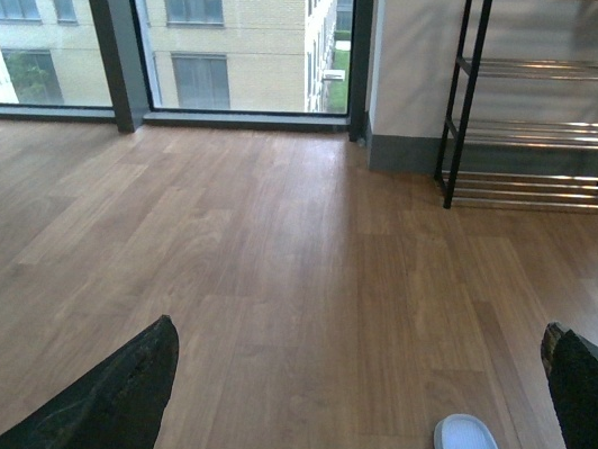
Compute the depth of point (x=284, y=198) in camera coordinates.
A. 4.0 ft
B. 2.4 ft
A
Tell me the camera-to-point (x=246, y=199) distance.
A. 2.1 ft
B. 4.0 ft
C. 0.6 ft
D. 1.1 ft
B
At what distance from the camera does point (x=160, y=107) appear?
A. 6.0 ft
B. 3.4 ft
A
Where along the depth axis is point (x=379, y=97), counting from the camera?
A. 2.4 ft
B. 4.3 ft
B
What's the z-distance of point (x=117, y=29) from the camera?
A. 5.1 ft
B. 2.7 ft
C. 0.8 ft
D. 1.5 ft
A
